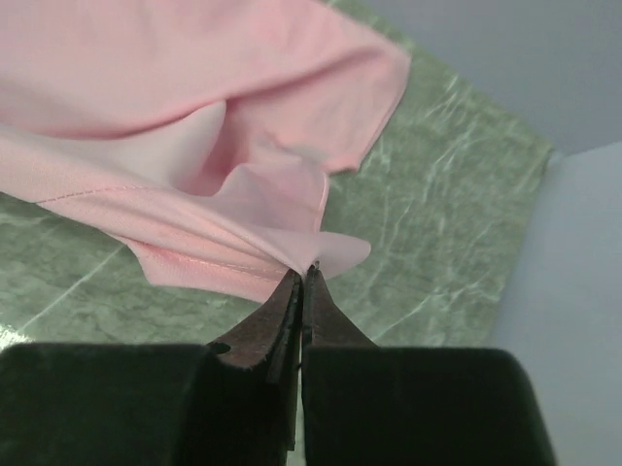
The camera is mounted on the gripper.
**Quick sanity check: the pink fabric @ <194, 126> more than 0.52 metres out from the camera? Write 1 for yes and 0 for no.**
0

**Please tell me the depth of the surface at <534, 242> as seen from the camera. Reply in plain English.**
Seen from the camera, the surface at <534, 242> lies at a depth of 0.482 metres.

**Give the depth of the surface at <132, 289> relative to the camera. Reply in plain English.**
Looking through the camera, the surface at <132, 289> is about 0.324 metres away.

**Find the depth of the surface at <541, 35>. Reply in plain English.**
The surface at <541, 35> sits 0.364 metres from the camera.

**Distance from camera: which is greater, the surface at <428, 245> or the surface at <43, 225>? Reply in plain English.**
Between the surface at <428, 245> and the surface at <43, 225>, the object deeper in the scene is the surface at <428, 245>.

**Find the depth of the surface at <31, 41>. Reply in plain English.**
The estimated depth of the surface at <31, 41> from the camera is 0.299 metres.

